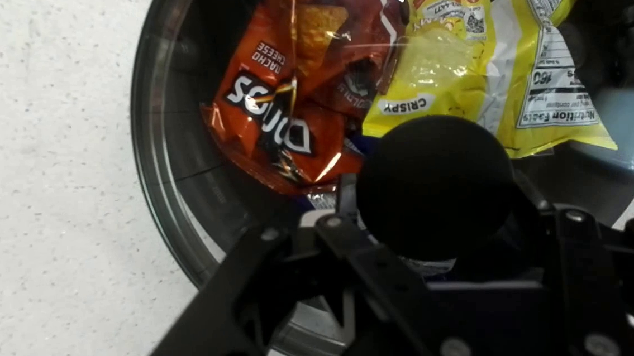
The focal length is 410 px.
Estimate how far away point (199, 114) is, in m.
0.232
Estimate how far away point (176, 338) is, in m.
0.079
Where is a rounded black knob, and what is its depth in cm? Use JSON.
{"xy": [434, 188], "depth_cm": 14.8}
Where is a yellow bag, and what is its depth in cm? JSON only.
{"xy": [490, 66], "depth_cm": 18.0}
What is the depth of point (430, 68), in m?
0.183
